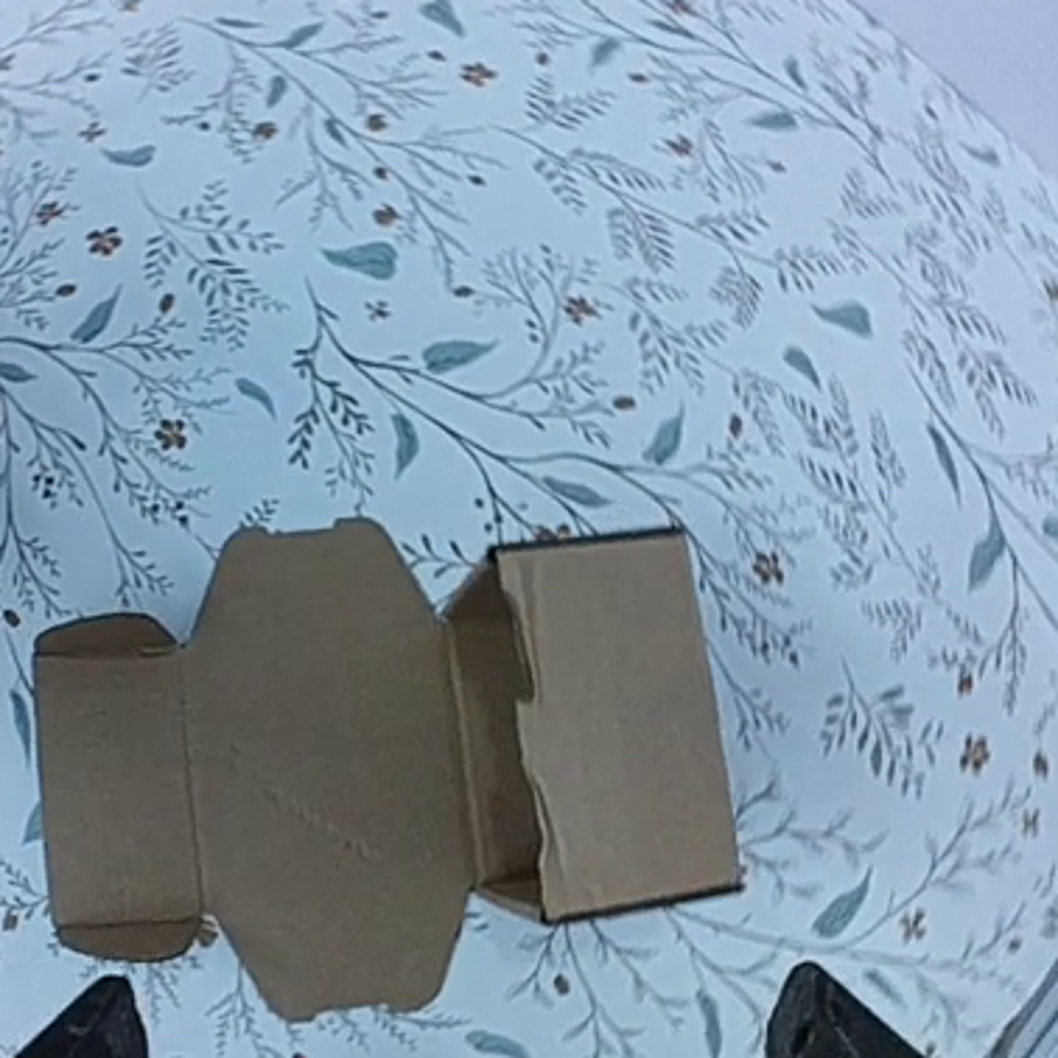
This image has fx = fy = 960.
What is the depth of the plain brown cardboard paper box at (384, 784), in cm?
37.1
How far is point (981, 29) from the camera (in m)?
0.426
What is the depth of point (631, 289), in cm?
41.2
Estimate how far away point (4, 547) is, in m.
0.365
